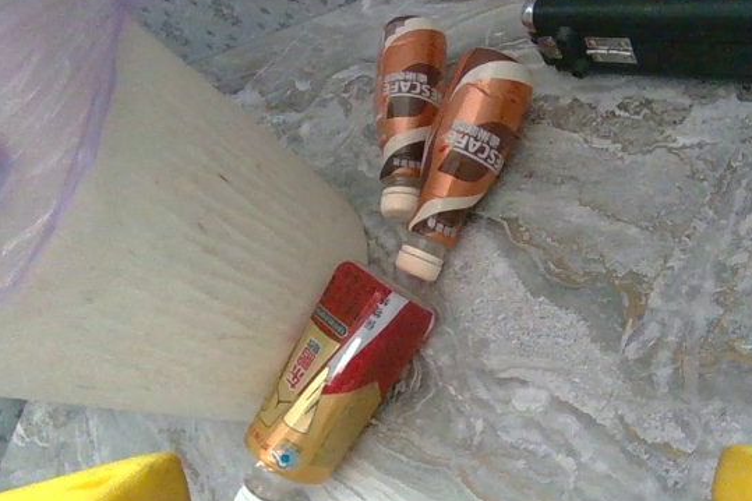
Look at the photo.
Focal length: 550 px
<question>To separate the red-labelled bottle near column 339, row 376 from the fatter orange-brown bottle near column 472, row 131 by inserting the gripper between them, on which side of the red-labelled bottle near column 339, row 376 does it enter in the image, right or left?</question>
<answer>right</answer>
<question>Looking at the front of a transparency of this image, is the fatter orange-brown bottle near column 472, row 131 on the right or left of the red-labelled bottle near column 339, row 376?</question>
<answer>right</answer>
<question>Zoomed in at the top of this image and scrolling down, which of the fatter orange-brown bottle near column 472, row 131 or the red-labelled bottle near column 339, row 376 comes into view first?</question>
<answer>the fatter orange-brown bottle</answer>
